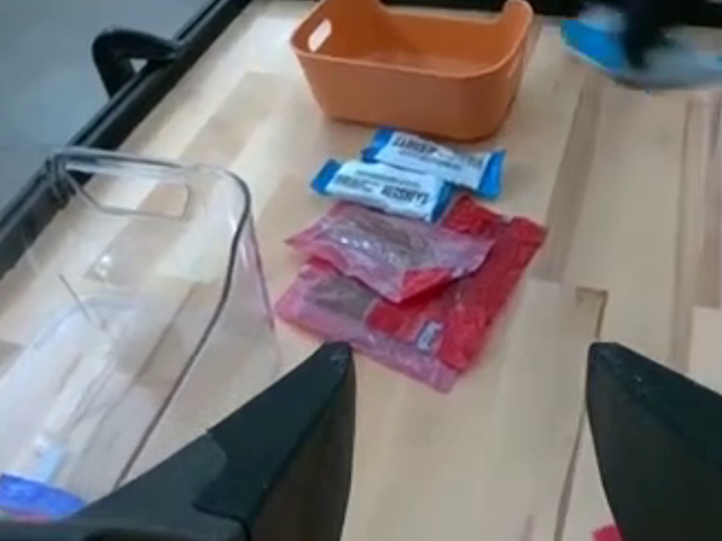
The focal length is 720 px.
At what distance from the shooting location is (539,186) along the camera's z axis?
0.44 meters

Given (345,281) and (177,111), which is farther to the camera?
(177,111)

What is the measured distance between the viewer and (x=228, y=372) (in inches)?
15.12

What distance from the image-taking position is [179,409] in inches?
14.69

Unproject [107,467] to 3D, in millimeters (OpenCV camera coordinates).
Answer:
(-122, 95, 357)

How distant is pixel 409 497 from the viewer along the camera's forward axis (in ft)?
1.06

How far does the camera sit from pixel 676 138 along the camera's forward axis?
0.45 metres

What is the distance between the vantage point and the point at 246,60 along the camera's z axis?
59.1 centimetres

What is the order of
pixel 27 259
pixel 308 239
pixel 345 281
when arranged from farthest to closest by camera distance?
pixel 27 259, pixel 308 239, pixel 345 281

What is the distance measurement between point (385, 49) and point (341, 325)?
26.1 cm

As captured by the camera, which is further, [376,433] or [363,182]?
[363,182]

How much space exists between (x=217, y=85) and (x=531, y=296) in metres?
0.32

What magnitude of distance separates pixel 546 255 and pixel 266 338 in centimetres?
16.3

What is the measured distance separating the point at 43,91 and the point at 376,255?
7.508 feet

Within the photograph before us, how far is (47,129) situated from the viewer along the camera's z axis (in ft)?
7.30

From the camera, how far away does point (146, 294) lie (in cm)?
43.1

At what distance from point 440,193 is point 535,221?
0.196ft

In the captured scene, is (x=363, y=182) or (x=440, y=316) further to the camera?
(x=363, y=182)

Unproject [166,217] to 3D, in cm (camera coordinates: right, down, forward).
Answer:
(-12.6, -3.5, 47.4)

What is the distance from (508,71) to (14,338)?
0.34 metres

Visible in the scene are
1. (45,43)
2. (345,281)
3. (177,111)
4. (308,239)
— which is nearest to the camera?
(345,281)

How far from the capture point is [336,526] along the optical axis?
9.4 cm

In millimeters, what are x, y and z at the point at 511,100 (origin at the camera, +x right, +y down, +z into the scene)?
(102, -116, 478)
